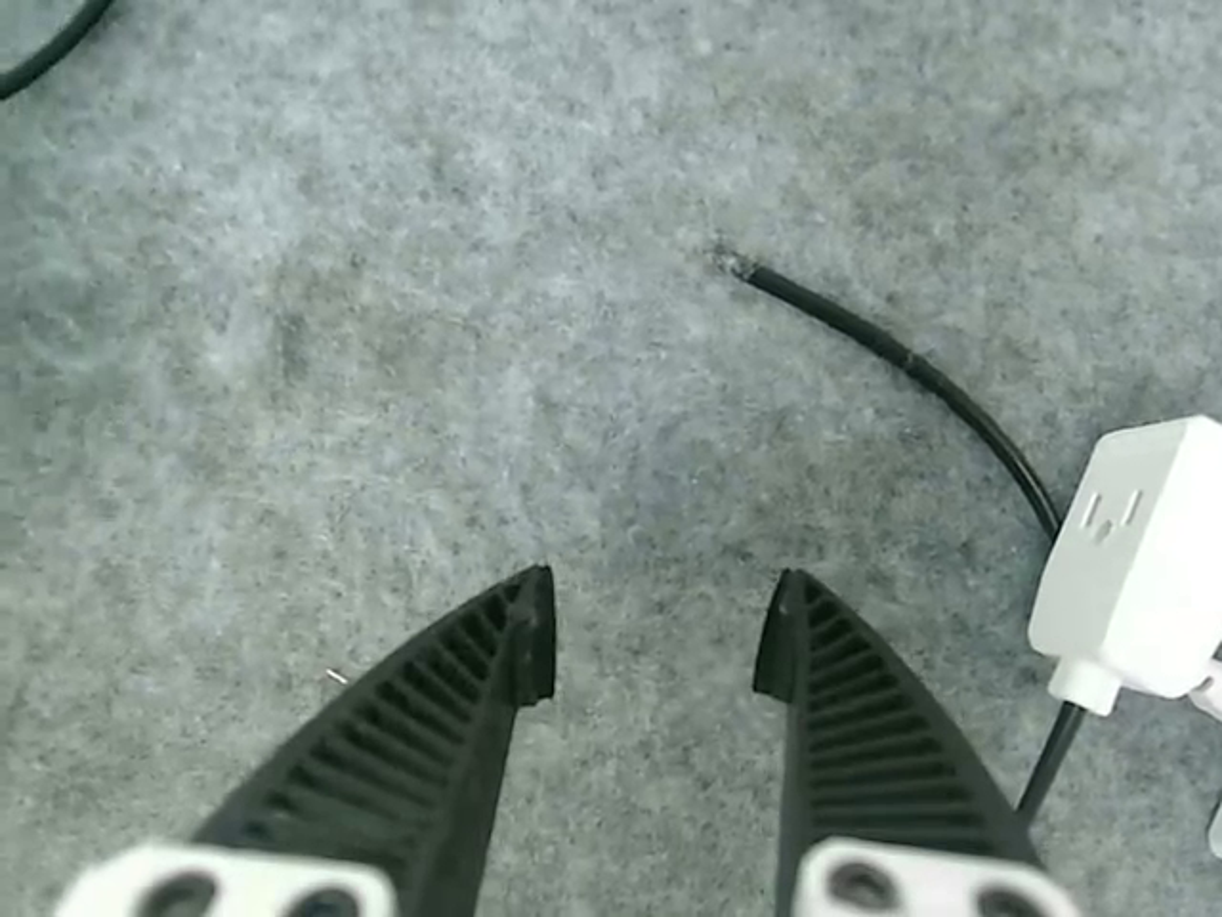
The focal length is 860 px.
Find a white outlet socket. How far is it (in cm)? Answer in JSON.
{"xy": [1137, 545], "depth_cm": 15.2}
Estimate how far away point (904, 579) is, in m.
0.180
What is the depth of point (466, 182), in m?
0.178
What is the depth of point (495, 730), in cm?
10.3
